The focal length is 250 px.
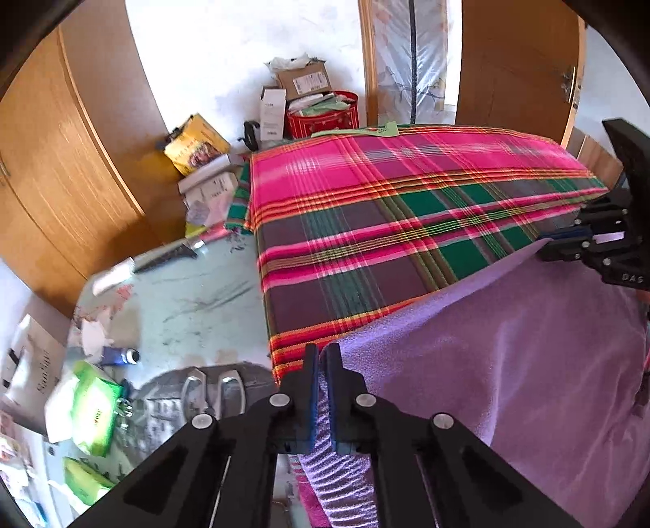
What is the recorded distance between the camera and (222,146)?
925 mm

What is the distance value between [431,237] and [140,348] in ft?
1.371

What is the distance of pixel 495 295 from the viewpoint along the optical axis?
0.494 feet

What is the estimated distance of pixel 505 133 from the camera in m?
0.335

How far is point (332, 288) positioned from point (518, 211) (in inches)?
9.07

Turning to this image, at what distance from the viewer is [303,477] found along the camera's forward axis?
11.2 cm

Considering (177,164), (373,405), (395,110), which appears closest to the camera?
(373,405)

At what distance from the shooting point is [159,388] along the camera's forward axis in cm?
26.9

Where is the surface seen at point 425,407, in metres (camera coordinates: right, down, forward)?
(0.058, 0.069, 0.121)

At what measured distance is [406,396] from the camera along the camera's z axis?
0.412ft

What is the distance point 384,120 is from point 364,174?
1443 millimetres

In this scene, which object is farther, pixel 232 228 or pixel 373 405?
pixel 232 228

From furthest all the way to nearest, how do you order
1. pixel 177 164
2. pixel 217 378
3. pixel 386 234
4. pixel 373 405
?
pixel 177 164, pixel 217 378, pixel 386 234, pixel 373 405

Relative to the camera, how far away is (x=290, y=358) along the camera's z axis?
15.2 centimetres

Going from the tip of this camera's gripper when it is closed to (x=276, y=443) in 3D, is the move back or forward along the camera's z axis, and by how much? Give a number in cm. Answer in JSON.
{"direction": "back", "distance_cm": 6.6}

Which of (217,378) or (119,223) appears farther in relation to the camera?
(119,223)

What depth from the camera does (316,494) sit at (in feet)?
0.344

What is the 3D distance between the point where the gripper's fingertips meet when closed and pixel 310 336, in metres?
0.030

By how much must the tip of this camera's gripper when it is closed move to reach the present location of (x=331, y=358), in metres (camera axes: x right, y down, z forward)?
(0.004, -0.003, -0.024)

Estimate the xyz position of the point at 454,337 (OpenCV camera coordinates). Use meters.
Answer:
(0.083, 0.032, 0.139)

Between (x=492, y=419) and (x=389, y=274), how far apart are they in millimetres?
125

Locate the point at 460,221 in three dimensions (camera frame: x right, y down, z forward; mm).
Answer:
(130, -60, 204)

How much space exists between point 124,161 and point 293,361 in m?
0.790

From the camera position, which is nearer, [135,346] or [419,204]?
[419,204]

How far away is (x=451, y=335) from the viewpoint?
0.459 feet

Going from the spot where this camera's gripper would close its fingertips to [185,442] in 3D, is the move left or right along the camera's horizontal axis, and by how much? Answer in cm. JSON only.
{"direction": "left", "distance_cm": 3.9}

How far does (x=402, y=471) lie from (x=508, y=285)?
17.0 centimetres
